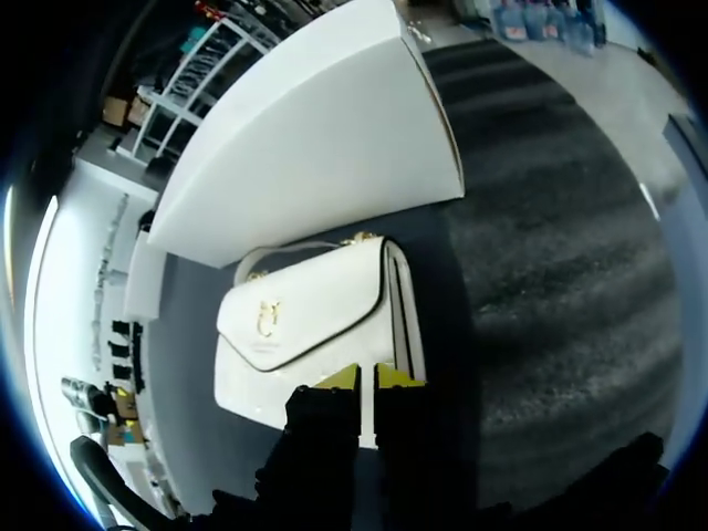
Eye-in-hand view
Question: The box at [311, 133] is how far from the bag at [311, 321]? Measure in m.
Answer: approximately 0.116 m

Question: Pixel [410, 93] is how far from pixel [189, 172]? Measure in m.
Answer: approximately 0.189 m

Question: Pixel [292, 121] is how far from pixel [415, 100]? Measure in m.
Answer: approximately 0.069 m

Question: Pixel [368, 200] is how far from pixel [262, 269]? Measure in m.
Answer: approximately 0.171 m

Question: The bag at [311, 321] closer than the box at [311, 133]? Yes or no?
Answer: no

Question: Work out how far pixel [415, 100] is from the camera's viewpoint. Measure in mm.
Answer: approximately 96 mm

